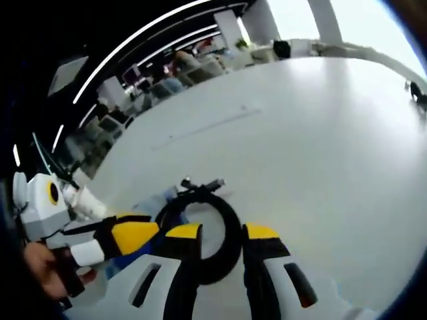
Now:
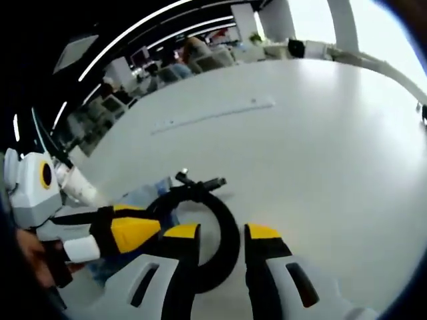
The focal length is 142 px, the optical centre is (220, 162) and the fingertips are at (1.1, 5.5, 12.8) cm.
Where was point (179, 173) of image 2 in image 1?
[183, 180]
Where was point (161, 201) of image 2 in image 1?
[169, 207]
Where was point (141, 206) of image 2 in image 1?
[148, 213]
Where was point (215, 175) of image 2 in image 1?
[216, 177]
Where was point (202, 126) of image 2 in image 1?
[199, 137]
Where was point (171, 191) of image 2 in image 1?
[177, 197]
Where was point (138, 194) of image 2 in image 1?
[148, 203]
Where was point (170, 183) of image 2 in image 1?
[176, 190]
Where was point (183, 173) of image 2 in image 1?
[187, 179]
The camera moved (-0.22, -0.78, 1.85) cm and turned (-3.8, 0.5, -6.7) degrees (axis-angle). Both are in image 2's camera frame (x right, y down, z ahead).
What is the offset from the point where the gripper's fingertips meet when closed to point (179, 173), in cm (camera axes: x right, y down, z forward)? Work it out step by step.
Match in image 1: (183, 180)
Lens distortion: small
Corrected for the turn = (183, 180) rotated by (3.8, -0.5, 6.7) degrees = (181, 166)
Shift in y = 166 - 173 = -7 px, too small to triangulate
Estimated depth: about 16.2 cm
Right of the camera: about -4.9 cm
Down from the camera: about 1.3 cm
Offset = (right, down, depth) - fingertips = (-4.9, 1.3, 16.2) - (1.1, 5.5, 12.8) = (-6.0, -4.2, 3.4) cm
Between the fingers? no
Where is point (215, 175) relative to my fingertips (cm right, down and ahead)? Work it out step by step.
Match in image 1: (216, 177)
Lens distortion: small
Corrected for the turn = (216, 177) rotated by (3.8, -0.5, 6.7) degrees = (214, 167)
Shift in y = 167 - 175 = -8 px, too small to triangulate
Estimated depth: about 17.7 cm
Right of the camera = (x - centre x) * depth / focal length = (215 - 220) * 17.7 / 142 = -0.6 cm
Down from the camera = (y - centre y) * depth / focal length = (175 - 162) * 17.7 / 142 = 1.6 cm
Offset = (right, down, depth) - fingertips = (-0.6, 1.6, 17.7) - (1.1, 5.5, 12.8) = (-1.7, -3.9, 4.9) cm
Between the fingers? no
